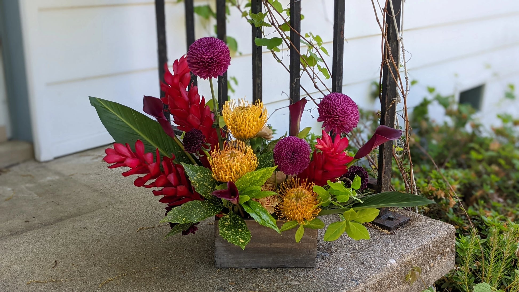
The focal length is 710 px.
Q1. The red ginger flower at (152,172) length? [meters]
A1. 0.2m.

Q2. Distance of the glossy green leaf at (136,128) from the lens? [meters]
A2. 1.4m.

Q3. How far does the flower arrangement at (246,159) lie from the point of view of this shot? [meters]
A3. 1.2m.

Q4. Roughly how long would you say the flower arrangement at (246,159) is? [meters]
A4. 0.6m.

Q5. What size is the weathered wood box at (267,249) along its longest edge? [meters]
A5. 0.2m.

